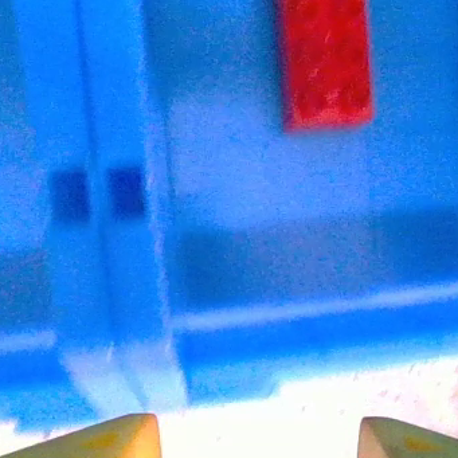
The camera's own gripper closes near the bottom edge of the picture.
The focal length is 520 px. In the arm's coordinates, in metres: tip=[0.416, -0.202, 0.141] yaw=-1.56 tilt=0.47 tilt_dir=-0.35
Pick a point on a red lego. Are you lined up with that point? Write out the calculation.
Red lego: at (321, 0)
Where the gripper would land: (217, 350)
Offset right in the picture ≈ 0.040 m
Offset up in the picture ≈ 0.124 m
Picture right, in the arm's axes = (cos(yaw), sin(yaw)) = (cos(-1.56), sin(-1.56)) = (0.011, -1.000)
Picture up, in the arm's axes = (-sin(yaw), cos(yaw)) = (1.000, 0.011)
Move = offset right × picture right + offset up × picture up = 0.040 × (0.011, -1.000) + 0.124 × (1.000, 0.011) = (0.124, -0.039) m
New position = tip + move = (0.416, -0.202) + (0.124, -0.039) = (0.540, -0.241) m
Length of the move = √(0.124² + (-0.039)²) = 0.130 m
Lined up (within 0.02 m)? 0.130 ≥ 0.02, so no
